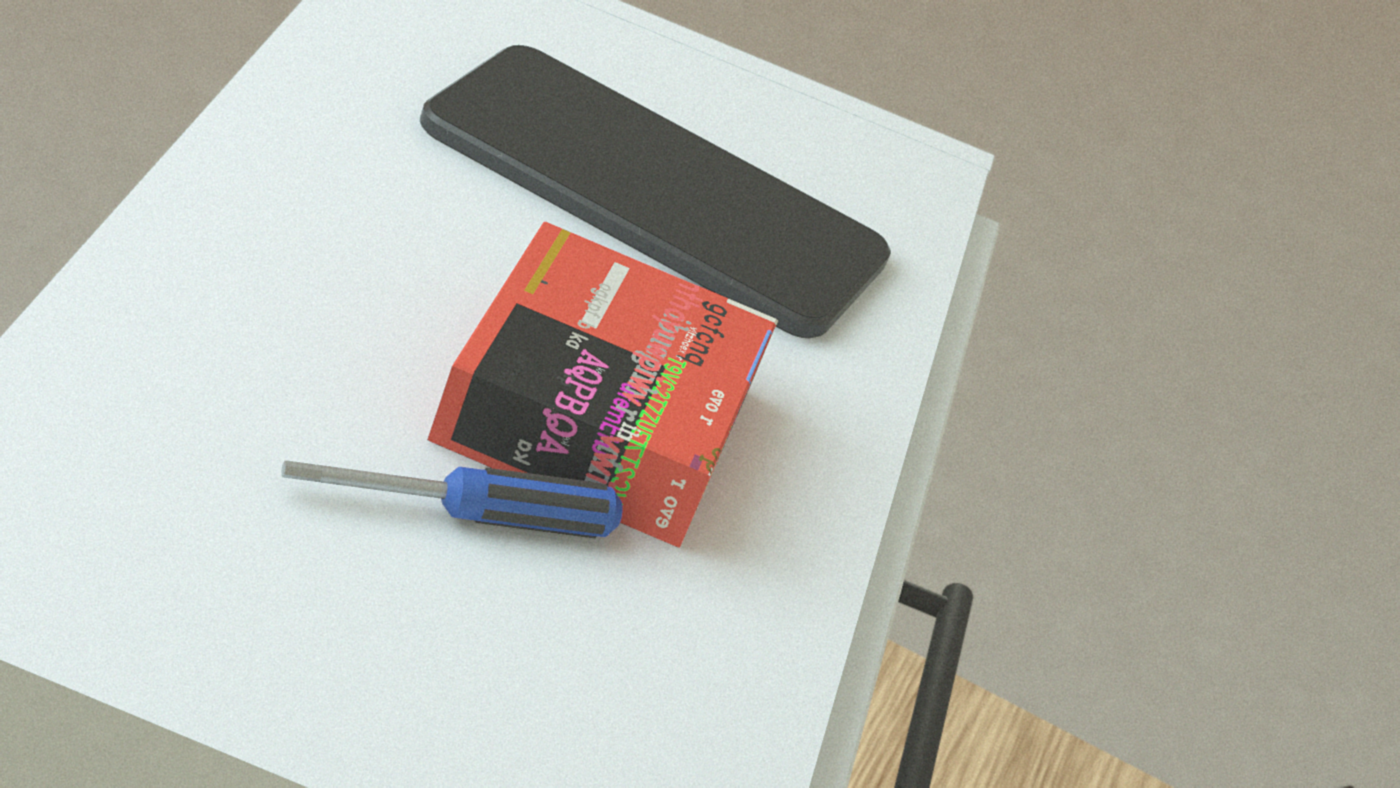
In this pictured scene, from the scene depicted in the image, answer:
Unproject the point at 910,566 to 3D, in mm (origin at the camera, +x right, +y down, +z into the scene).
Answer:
(238, 195, 2951)

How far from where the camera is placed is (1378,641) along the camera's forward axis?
123.38 inches

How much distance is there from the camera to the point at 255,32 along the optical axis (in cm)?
341.2

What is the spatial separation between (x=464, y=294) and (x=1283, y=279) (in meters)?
3.140

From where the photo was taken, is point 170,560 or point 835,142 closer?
point 170,560

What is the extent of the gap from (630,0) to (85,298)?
314.3 cm

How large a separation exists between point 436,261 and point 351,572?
153mm

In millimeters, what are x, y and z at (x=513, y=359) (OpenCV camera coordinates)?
(-52, -10, 725)

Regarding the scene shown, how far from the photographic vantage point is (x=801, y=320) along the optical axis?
2.721 ft

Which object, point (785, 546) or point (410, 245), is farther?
point (410, 245)

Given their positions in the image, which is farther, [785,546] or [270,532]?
[785,546]

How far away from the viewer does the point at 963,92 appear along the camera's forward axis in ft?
12.921

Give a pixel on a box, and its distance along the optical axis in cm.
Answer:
(604,378), 73.2 cm

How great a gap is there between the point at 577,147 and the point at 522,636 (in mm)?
238

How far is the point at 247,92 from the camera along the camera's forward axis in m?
0.844

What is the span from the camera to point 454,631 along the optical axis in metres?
0.672

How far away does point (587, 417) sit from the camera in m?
0.715

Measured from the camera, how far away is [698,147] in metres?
0.893
